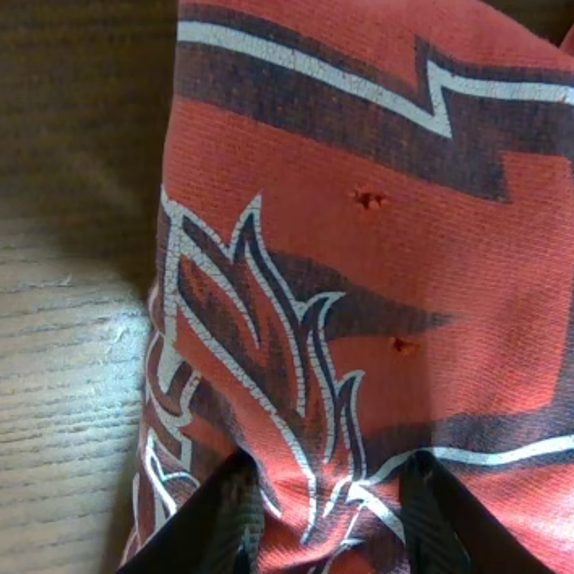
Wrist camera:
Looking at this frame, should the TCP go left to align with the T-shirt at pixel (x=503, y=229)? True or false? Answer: False.
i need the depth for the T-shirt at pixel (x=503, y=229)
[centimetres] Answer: 7.5
